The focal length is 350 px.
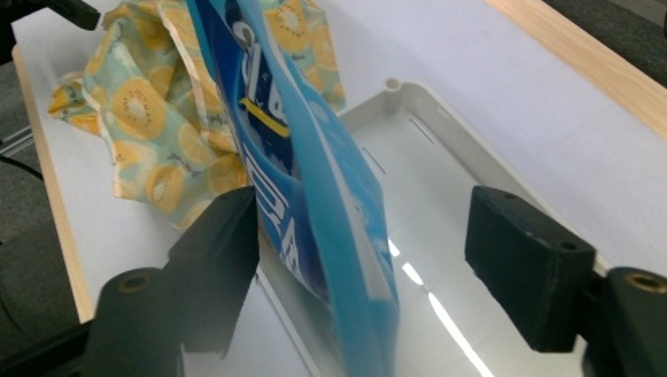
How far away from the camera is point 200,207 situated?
0.866 feet

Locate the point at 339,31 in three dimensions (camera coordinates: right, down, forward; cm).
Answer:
(0.7, -18.1, 40.3)

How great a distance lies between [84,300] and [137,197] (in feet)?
0.419

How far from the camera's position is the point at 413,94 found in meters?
0.325

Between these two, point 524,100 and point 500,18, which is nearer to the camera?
point 524,100

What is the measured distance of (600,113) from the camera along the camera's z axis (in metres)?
0.327

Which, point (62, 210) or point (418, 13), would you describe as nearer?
point (62, 210)

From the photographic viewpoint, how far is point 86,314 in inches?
11.90

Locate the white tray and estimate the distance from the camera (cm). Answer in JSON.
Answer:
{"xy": [448, 157], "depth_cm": 32.2}

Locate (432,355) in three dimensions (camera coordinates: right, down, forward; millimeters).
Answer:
(74, 124, 259)

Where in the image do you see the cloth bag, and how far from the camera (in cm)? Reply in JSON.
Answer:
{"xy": [142, 116], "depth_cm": 26.0}

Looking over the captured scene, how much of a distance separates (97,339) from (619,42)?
1.537m

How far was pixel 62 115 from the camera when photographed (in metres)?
0.381

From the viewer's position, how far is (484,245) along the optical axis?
9.4 centimetres

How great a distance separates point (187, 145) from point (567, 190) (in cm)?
31.6

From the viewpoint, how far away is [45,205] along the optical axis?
1146mm

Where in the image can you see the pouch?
(313, 179)

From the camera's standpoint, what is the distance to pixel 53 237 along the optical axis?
0.439 metres

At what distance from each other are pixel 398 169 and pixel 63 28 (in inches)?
18.72
